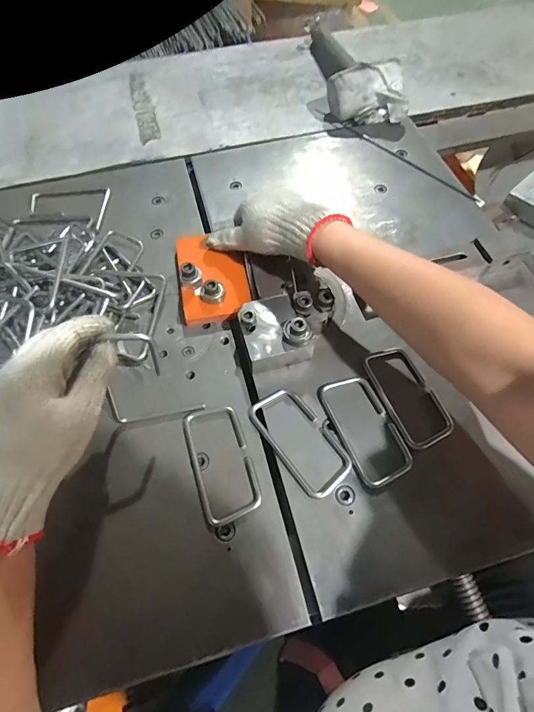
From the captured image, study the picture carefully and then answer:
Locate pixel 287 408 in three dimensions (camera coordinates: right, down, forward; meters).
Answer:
(0.020, 0.051, 0.382)

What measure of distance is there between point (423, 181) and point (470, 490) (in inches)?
16.13

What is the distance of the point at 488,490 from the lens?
34.0 centimetres

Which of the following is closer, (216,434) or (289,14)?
(216,434)

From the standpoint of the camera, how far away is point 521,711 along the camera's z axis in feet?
0.667

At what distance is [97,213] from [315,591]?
0.509m

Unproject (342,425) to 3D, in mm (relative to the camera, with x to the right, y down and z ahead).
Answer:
(72, 67, 373)

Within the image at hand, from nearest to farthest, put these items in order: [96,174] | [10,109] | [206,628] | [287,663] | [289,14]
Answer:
[206,628], [287,663], [96,174], [10,109], [289,14]

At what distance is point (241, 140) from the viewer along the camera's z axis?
0.611 m

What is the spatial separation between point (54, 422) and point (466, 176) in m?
1.052

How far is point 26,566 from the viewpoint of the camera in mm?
272

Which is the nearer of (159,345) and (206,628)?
(206,628)

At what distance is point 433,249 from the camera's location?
0.477 metres

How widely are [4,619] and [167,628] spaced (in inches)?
4.36

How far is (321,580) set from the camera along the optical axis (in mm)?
312

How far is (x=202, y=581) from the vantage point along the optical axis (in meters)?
0.315

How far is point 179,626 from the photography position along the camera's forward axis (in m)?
0.299

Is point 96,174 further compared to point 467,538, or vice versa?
point 96,174

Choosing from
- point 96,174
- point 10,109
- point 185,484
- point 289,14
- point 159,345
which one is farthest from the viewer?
point 289,14

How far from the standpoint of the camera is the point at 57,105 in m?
0.643

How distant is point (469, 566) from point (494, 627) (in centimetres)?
4.3

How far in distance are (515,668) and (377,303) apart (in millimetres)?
266

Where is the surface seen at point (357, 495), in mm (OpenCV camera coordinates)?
(80, 123, 343)
